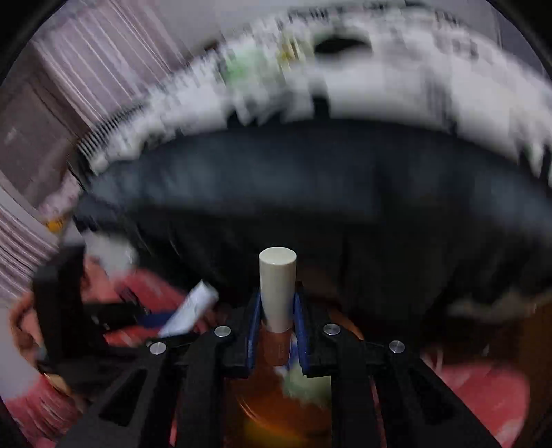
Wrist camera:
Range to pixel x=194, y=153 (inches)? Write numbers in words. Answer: Eight inches.
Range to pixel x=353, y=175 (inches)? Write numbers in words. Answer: Five inches.
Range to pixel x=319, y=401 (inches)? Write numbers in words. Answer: Twelve inches.
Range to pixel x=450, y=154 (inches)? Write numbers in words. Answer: Four inches.
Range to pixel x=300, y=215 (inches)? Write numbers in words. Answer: Six inches.
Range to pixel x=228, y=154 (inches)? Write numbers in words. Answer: Seven inches.
